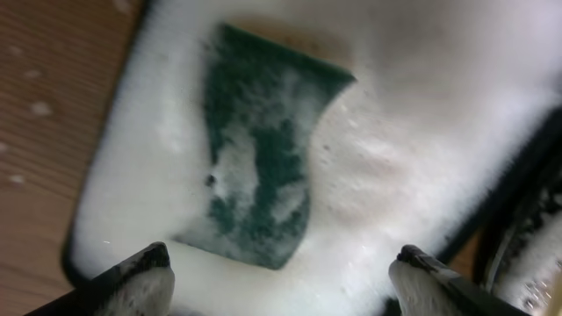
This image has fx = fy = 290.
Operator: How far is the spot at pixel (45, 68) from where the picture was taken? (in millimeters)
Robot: 159 millimeters or so.
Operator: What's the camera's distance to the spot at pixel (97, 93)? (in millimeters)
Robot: Close to 163 millimeters.
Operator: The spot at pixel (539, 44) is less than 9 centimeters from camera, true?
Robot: no
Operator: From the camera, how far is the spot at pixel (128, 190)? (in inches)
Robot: It's about 7.1 inches away.
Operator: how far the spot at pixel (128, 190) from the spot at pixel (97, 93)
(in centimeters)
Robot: About 6.1 centimeters, straight-line.
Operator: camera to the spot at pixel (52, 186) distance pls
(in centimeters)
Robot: Estimated at 18.2 centimeters.
